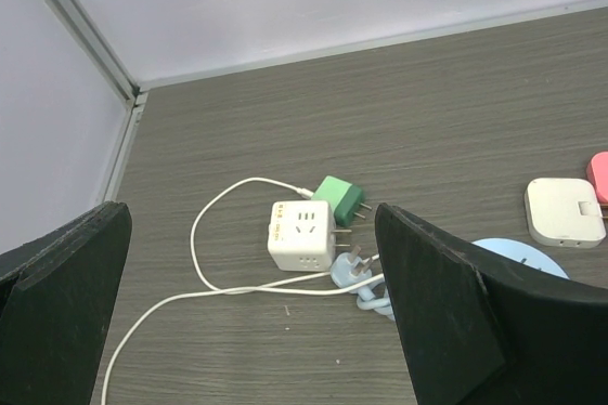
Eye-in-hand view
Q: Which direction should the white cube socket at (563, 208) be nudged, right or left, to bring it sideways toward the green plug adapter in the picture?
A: left
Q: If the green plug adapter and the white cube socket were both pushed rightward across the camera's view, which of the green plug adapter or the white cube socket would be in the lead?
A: the white cube socket
